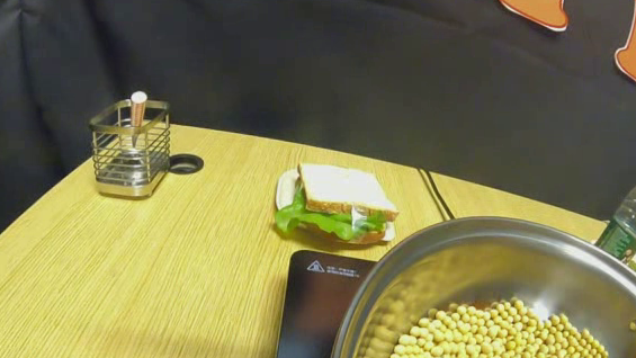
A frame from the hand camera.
which one closer to camera, pixel column 64, row 222 or pixel column 180, row 95? Pixel column 64, row 222.
Estimate the distance between the camera and pixel column 561, row 346. I need it in centimetres. About 17.8 cm.
Work out how far pixel column 87, row 117 is from the camera's viewpoint. I need it in centimetres. About 64.9 cm.
Depth of pixel column 501, row 146 from the viewer? I need it in centimetres. About 65.3 cm.
